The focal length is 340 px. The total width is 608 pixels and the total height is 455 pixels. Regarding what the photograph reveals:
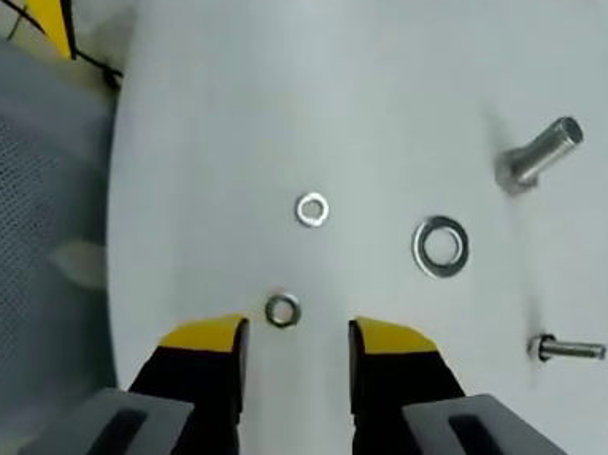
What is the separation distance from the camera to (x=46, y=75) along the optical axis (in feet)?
0.504

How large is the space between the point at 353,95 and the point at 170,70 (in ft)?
0.429

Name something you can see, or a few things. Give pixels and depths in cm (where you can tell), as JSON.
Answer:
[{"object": "small washer", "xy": [281, 311], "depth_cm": 17.4}, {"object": "large washer", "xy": [438, 248], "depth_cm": 18.0}, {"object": "large bolt", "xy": [538, 154], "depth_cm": 15.1}, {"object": "white table", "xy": [399, 27], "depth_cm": 21.6}, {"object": "small bolt", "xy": [569, 351]}]

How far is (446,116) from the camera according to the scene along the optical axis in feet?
0.653

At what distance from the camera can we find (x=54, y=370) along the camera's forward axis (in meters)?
0.160

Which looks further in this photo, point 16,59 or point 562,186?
point 562,186

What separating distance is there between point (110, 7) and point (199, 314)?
0.834 meters

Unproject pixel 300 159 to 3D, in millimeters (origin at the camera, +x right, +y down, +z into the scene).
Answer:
(-2, -39, 193)

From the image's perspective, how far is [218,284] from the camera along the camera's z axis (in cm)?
17.7

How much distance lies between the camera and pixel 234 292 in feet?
0.579

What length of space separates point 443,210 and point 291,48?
14.9cm

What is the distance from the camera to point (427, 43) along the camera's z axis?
21.3 cm

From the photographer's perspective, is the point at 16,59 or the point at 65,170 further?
the point at 65,170

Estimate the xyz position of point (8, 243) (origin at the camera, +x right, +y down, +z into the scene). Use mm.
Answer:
(-168, 17, 139)

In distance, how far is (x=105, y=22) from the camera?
59.4 cm

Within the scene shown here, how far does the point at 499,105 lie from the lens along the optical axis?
20.2 cm

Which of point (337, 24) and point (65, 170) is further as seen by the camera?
point (337, 24)

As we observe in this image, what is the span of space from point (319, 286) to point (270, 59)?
15.2cm
